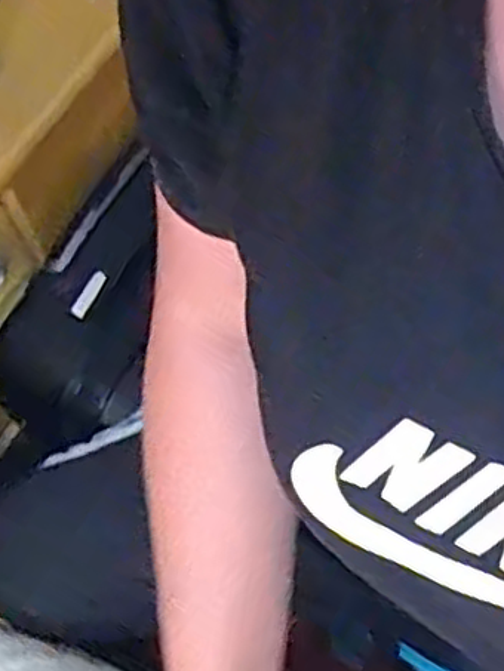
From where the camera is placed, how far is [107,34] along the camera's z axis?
0.824m

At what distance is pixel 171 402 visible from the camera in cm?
42.7

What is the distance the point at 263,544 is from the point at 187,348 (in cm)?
9.8

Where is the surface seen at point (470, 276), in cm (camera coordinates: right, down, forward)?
(5.9, -1.6, 24.3)

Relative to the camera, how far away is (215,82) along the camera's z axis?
0.276 meters

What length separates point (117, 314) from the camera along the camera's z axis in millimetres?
752

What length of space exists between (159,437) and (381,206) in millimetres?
216

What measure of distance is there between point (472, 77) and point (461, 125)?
0.011m

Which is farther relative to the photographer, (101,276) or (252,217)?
(101,276)

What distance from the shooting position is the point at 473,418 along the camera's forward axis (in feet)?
0.855

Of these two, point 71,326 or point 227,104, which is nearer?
point 227,104

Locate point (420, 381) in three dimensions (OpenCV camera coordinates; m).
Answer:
(0.050, 0.014, 0.267)

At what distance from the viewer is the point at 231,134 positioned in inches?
11.07

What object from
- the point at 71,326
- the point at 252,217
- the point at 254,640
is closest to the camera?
the point at 252,217

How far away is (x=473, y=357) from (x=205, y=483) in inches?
7.63

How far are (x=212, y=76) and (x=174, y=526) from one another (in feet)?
0.738

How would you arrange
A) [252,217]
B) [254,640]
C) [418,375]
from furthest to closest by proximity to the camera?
[254,640]
[252,217]
[418,375]

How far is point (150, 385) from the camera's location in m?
0.440

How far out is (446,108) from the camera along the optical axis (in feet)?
0.743

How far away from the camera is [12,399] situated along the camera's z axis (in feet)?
2.402

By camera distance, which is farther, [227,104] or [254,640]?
[254,640]

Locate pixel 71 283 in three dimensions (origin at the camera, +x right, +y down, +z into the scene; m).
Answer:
(-0.151, -0.042, 0.773)

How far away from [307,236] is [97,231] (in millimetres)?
542
